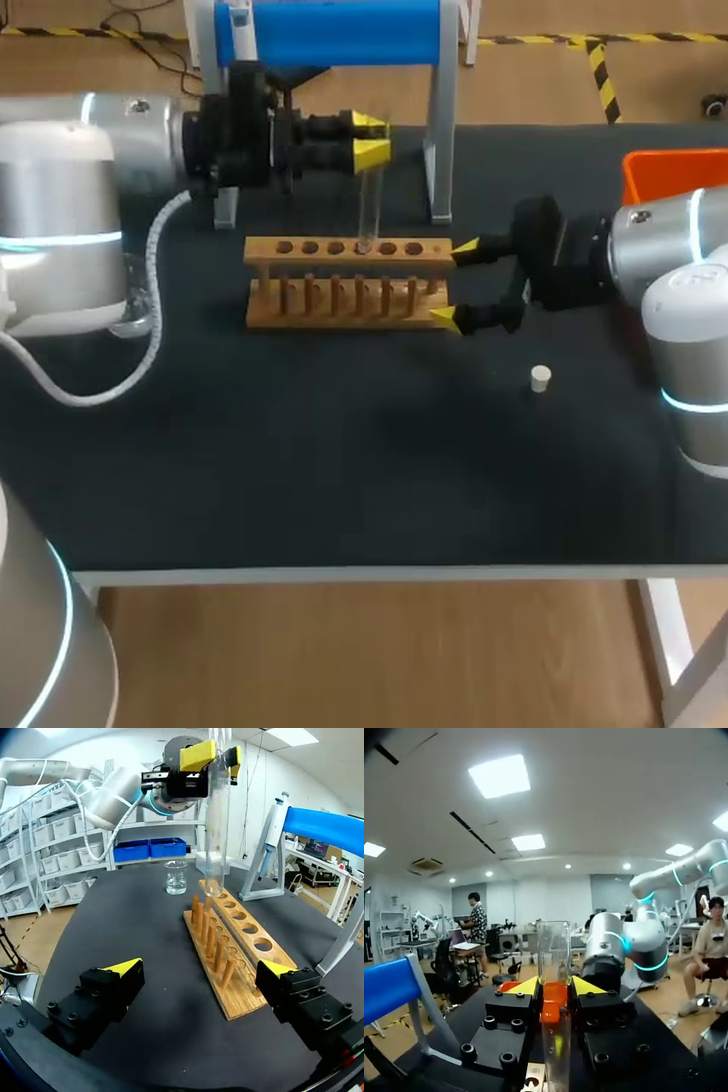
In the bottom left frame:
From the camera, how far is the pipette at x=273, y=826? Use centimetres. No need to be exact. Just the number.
27
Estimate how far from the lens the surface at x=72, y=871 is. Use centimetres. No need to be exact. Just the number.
161
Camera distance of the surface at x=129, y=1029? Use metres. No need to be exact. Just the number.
0.15
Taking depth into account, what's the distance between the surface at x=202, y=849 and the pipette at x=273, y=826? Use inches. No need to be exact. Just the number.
83
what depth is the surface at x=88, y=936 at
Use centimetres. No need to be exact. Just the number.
30
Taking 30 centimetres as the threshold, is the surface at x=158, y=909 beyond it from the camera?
yes
